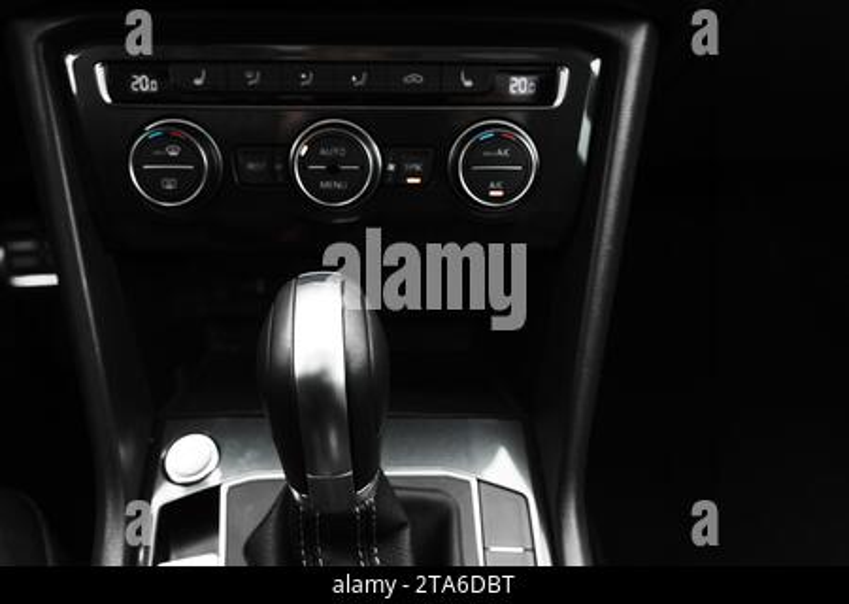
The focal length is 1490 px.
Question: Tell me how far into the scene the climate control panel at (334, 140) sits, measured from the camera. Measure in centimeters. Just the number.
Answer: 67.9

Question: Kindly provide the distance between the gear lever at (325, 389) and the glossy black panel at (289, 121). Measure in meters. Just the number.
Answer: 0.173

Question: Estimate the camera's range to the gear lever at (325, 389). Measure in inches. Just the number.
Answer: 21.7

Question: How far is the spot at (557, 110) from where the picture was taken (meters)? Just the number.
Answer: 0.683

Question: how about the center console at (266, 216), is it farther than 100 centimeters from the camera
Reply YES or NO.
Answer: NO

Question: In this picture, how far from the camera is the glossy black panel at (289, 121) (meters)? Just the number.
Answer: 0.680

